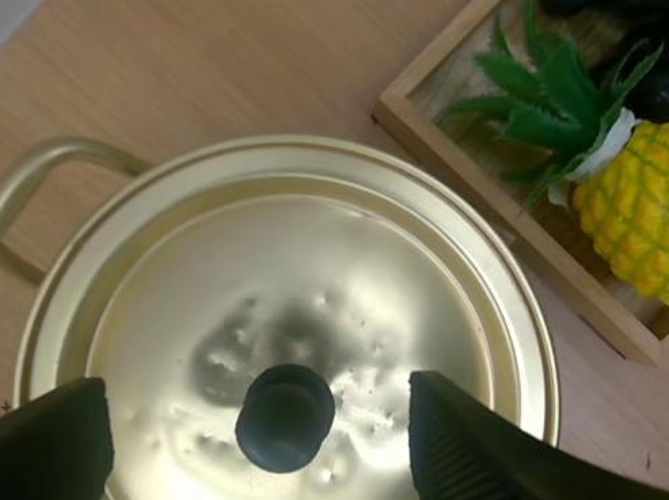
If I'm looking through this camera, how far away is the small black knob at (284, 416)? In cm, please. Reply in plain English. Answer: From where the picture was taken, the small black knob at (284, 416) is about 13.6 centimeters away.
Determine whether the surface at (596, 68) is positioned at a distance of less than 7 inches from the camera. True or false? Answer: False.
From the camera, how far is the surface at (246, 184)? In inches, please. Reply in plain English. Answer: The surface at (246, 184) has a depth from the camera of 6.6 inches.
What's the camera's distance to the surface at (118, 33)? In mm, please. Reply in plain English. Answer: In camera coordinates, the surface at (118, 33) has a depth of 241 millimeters.
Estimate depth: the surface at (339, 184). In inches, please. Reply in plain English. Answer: The distance between the lens and the surface at (339, 184) is 6.6 inches.
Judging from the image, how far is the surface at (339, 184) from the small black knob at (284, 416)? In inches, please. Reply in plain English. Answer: Between the surface at (339, 184) and the small black knob at (284, 416), the distance is 2.9 inches.
